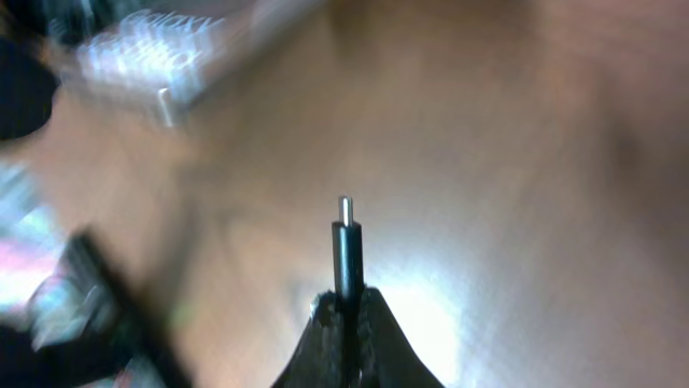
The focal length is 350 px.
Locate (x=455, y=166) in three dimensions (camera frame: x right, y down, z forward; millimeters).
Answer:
(77, -17, 235)

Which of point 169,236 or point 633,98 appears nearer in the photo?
point 633,98

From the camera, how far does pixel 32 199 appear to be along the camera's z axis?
758 millimetres

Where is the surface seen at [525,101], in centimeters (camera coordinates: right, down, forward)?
(11.5, -5.6, 21.6)

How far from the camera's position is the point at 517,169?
0.704ft

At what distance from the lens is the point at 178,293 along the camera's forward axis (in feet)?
1.269

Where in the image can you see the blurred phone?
[162, 49]

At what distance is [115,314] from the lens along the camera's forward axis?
393 mm

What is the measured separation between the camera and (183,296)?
38.0cm

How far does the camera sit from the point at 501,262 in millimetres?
214

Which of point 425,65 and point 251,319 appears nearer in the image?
point 425,65

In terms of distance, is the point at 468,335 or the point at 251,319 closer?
the point at 468,335

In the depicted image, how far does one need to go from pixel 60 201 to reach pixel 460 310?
65.5 cm

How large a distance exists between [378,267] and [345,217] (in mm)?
173

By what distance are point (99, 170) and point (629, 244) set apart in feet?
2.015

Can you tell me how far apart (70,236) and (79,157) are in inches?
5.07

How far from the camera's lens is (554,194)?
0.202m

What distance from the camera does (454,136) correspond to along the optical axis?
23.7 centimetres
